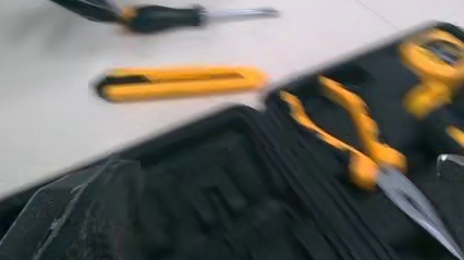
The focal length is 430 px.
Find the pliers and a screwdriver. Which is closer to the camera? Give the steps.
Pliers: pixel (382, 165), depth ≈ 26.5 cm
Screwdriver: pixel (147, 19), depth ≈ 41.2 cm
Compare the depths: 26.5 < 41.2
Closer: pliers
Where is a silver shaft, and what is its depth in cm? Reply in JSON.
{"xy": [224, 15], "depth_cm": 43.2}
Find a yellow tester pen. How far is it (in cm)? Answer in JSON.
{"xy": [435, 54], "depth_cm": 32.5}
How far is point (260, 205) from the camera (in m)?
0.26
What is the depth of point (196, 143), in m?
0.30
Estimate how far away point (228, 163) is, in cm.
28.3
